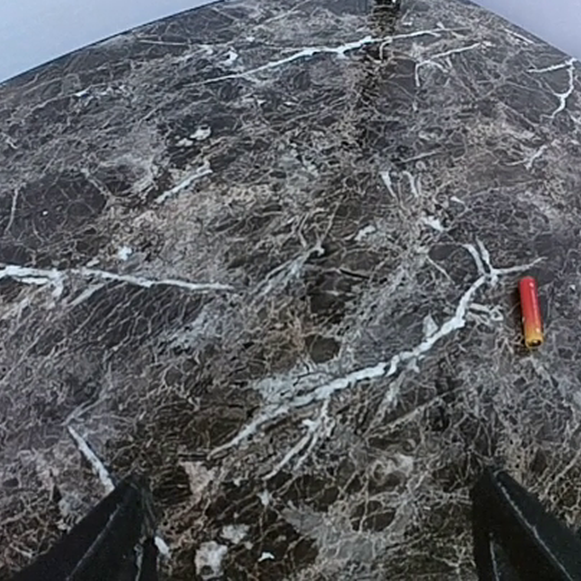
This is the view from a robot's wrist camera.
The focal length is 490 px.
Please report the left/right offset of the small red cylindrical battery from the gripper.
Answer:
right 122 mm
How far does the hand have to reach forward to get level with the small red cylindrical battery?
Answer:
149 mm
